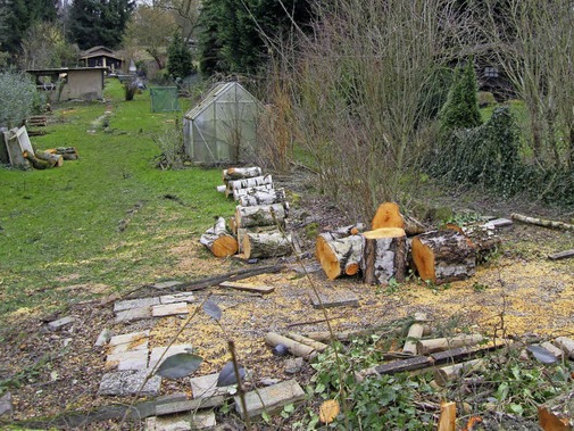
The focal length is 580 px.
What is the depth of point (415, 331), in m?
4.570
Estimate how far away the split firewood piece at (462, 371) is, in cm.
390.5
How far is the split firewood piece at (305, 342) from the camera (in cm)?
467.2
